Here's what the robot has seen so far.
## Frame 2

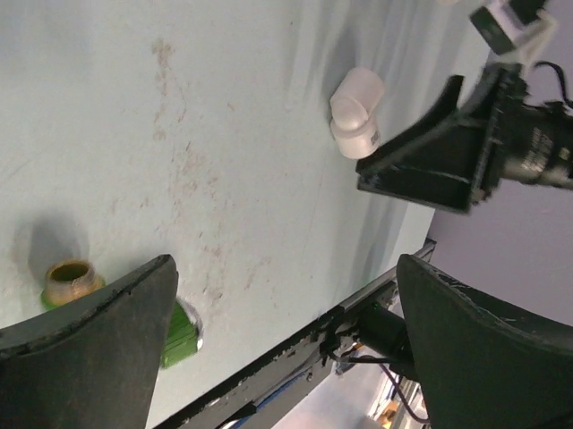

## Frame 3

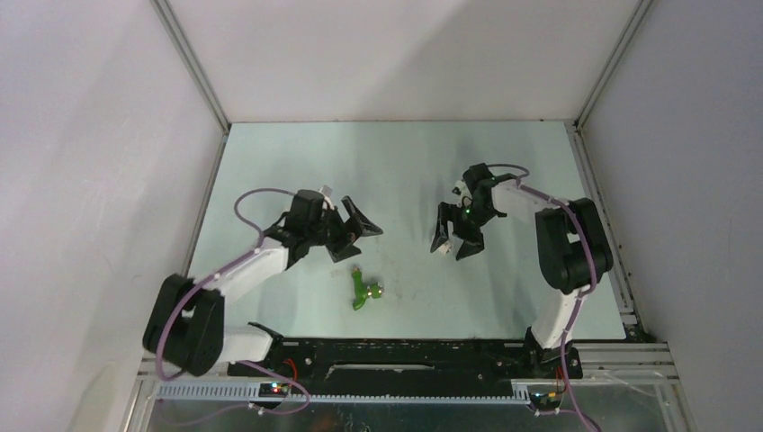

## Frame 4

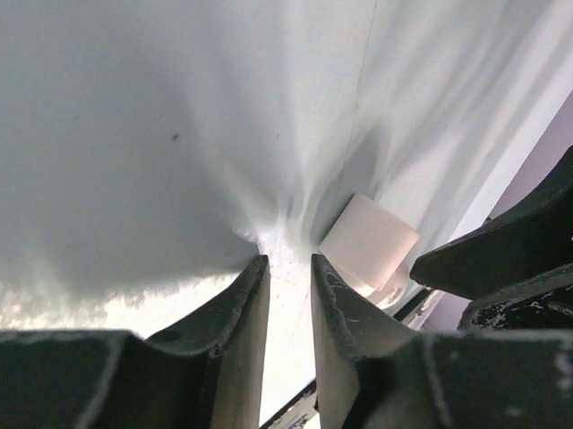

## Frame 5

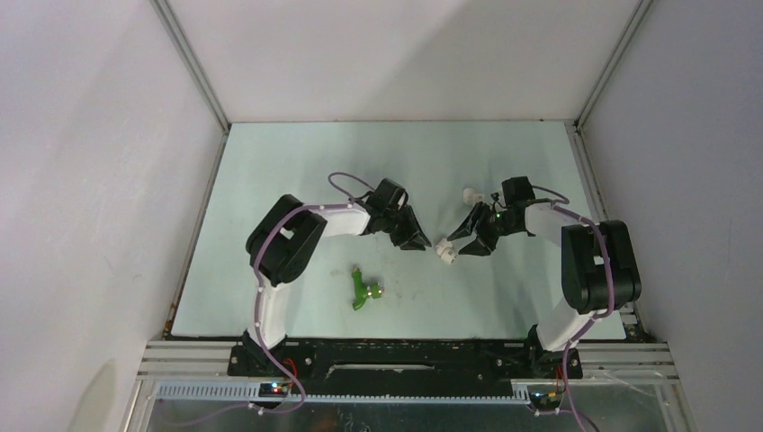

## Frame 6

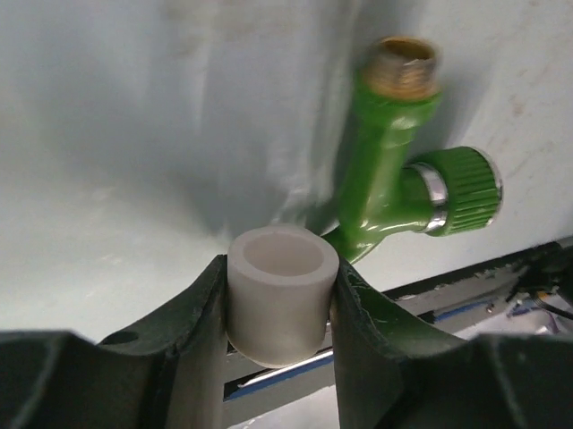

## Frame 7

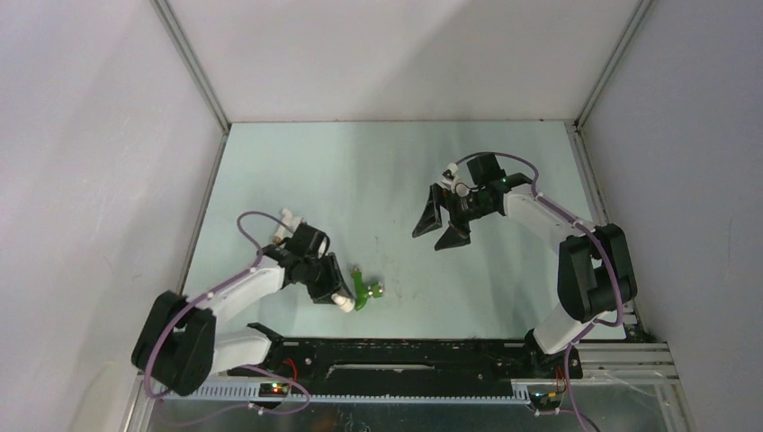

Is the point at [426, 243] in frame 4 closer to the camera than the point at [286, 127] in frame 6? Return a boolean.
False
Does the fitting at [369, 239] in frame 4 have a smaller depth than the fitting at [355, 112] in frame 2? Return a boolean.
True
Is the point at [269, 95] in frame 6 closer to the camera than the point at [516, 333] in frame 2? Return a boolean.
False
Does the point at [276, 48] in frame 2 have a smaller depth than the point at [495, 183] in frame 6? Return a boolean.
False
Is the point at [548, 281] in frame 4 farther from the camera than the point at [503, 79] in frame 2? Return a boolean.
False
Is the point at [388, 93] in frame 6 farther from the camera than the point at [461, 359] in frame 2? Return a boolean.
True
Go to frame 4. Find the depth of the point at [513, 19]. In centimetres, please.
18.2
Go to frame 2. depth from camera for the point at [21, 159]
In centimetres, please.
15.7
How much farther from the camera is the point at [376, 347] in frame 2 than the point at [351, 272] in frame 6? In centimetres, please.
42.5
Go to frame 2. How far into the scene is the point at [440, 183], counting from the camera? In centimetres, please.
27.1
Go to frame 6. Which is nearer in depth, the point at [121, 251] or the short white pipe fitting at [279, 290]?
short white pipe fitting at [279, 290]
